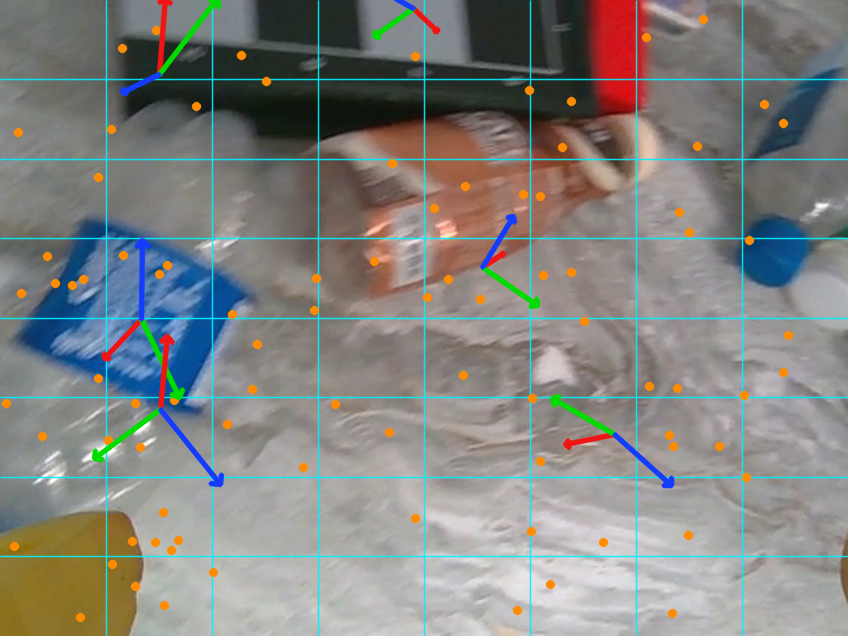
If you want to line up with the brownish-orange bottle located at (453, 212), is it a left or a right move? Left
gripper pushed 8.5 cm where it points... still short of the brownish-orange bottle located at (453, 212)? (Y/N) Y
